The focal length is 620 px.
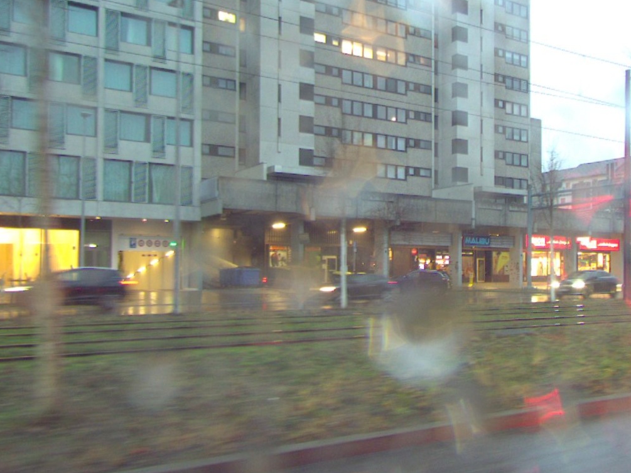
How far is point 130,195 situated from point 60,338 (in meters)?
28.2

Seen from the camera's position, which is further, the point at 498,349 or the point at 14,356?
the point at 498,349

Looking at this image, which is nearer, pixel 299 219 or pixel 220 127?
pixel 299 219

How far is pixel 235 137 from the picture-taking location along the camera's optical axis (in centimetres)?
5328

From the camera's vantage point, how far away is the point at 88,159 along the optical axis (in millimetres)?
35589

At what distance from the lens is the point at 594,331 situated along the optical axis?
11538 mm

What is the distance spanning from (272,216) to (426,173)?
23.7 m

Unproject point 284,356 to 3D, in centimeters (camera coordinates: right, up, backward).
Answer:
(-42, -157, -837)

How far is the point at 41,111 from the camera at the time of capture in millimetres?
34661

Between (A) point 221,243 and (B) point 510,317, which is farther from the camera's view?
(A) point 221,243

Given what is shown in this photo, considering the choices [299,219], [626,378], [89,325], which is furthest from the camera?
[299,219]

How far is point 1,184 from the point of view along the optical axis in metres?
27.6

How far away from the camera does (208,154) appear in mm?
51803

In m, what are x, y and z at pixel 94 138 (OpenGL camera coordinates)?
(-12.68, 5.39, -35.76)

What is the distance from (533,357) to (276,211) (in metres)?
38.0

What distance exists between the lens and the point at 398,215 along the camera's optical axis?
148 feet

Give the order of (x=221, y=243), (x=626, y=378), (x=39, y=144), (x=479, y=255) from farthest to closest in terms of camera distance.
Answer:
(x=479, y=255), (x=221, y=243), (x=39, y=144), (x=626, y=378)

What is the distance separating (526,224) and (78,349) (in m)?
42.2

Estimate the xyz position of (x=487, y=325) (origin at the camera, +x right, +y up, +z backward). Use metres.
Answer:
(3.42, -1.72, -12.23)

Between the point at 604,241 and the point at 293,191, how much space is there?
3632 cm

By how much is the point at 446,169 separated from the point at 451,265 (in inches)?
630

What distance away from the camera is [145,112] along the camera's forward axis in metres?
37.7

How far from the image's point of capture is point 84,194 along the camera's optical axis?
35397 millimetres
